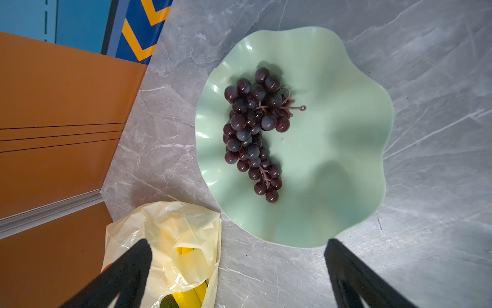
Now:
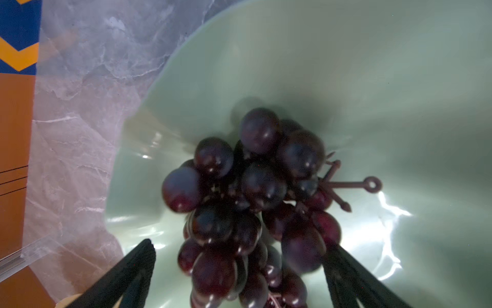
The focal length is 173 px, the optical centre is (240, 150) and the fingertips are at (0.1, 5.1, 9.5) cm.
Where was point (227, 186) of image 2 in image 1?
[247, 98]
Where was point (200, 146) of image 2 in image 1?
[238, 81]
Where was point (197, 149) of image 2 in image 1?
[237, 82]
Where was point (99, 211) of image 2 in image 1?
[169, 146]
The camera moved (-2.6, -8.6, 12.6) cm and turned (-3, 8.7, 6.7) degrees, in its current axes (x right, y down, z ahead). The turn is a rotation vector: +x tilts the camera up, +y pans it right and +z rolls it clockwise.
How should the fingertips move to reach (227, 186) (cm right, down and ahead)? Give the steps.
Same point in image 1: (247, 98)
Lens distortion: small, but non-square pixels can throw off triangulation
Depth by eye ≈ 8.0 cm
Right of the camera = (x - centre x) * depth / focal length = (227 - 240) * 8.0 / 173 = -0.6 cm
Down from the camera = (y - centre y) * depth / focal length = (186 - 150) * 8.0 / 173 = 1.7 cm
Offset = (right, down, depth) - fingertips = (-0.6, 1.7, 8.0) - (0.1, 5.1, 9.5) = (-0.7, -3.4, -1.5) cm
Between the fingers? no
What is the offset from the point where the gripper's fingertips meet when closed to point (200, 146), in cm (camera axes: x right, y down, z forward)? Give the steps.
Same point in image 1: (238, 81)
Lens distortion: small, but non-square pixels can throw off triangulation
Depth by eye ≈ 7.7 cm
Right of the camera = (x - centre x) * depth / focal length = (200 - 240) * 7.7 / 173 = -1.8 cm
Down from the camera = (y - centre y) * depth / focal length = (146 - 150) * 7.7 / 173 = -0.2 cm
Offset = (right, down, depth) - fingertips = (-1.8, -0.2, 7.7) - (0.1, 5.1, 9.5) = (-1.9, -5.3, -1.8) cm
Between the fingers? no
